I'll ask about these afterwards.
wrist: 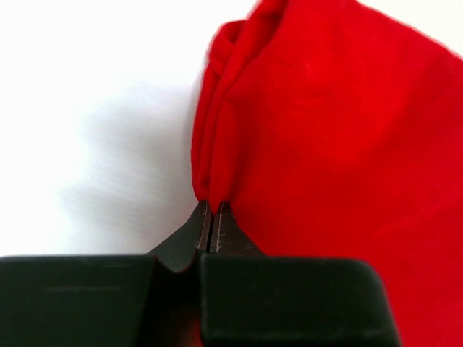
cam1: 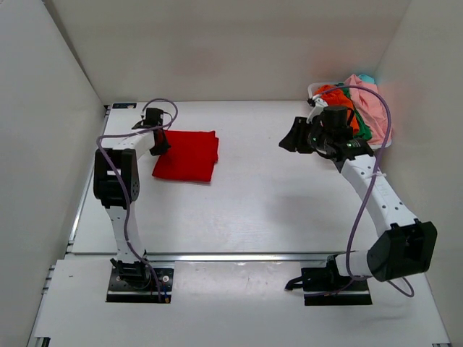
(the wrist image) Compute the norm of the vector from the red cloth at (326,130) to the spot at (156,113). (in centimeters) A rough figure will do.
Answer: Approximately 9 centimeters.
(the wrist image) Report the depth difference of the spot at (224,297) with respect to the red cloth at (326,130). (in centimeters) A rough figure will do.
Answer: Approximately -12 centimeters.
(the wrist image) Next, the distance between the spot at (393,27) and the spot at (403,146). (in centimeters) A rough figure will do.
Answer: Approximately 6 centimeters.
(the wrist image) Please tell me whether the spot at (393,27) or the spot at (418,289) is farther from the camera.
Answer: The spot at (418,289).
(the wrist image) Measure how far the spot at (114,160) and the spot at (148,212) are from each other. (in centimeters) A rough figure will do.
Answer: Approximately 3 centimeters.
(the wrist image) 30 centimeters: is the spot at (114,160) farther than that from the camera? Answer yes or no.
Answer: No.
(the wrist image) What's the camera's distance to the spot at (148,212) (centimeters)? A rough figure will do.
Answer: Approximately 16 centimeters.
